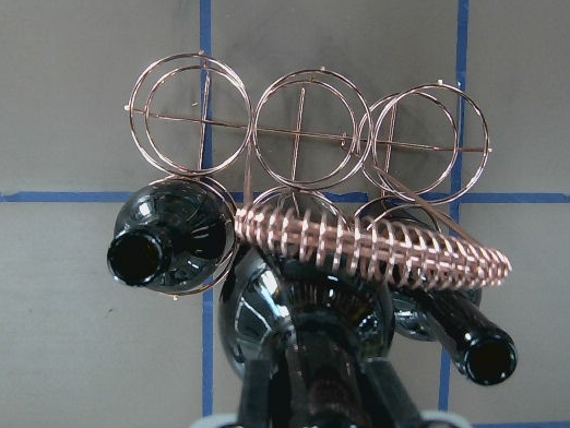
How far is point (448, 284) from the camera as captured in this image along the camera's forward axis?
0.559 feet

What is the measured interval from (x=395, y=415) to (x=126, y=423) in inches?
17.87

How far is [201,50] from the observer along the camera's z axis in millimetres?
456

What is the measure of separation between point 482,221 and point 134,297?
0.34m

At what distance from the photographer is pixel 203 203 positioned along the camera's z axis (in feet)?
1.04

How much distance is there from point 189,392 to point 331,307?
365 millimetres

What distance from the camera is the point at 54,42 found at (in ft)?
1.47

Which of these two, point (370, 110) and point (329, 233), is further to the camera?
point (370, 110)

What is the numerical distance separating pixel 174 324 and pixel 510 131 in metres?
0.37

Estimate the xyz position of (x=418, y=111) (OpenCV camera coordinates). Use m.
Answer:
(0.126, -0.096, 0.474)

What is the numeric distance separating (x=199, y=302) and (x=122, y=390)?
0.12 m

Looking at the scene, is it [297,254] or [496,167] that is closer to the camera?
[297,254]

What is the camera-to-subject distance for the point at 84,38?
44.9cm

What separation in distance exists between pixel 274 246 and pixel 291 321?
0.103 feet

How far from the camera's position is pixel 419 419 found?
0.12 metres

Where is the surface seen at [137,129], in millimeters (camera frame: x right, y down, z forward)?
(-137, -78, 464)

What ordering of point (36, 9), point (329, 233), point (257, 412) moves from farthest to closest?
point (36, 9)
point (329, 233)
point (257, 412)

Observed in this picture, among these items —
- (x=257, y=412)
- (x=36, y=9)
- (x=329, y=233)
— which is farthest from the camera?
(x=36, y=9)

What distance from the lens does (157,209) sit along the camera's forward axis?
0.30 meters

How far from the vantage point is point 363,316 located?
0.19 metres

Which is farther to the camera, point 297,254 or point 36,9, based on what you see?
point 36,9

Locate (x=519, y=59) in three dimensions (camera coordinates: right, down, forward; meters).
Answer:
(0.221, -0.146, 0.471)

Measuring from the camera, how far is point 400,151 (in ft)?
1.57
